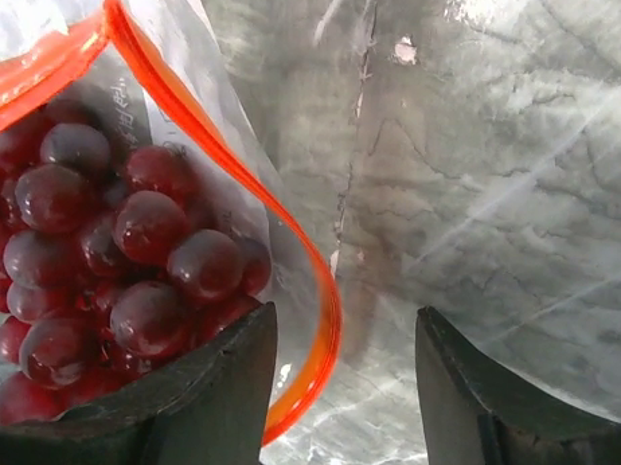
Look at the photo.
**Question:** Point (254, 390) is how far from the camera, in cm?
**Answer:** 12.1

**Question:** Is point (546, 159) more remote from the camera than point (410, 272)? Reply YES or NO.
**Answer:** NO

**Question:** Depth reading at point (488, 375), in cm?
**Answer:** 8.9

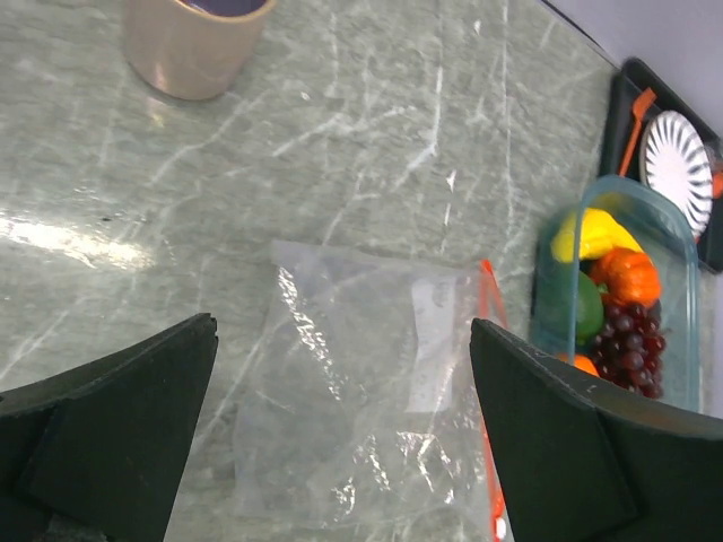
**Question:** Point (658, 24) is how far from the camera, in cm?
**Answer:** 58.7

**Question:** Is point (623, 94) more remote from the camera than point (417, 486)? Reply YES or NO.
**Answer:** YES

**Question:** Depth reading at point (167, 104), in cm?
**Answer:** 33.9

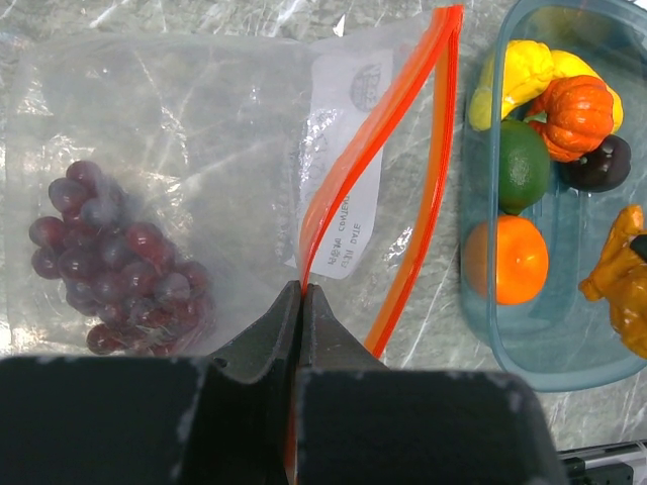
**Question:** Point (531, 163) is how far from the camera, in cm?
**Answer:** 35.3

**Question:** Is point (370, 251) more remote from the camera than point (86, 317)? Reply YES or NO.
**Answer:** YES

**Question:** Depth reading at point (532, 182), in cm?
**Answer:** 35.8

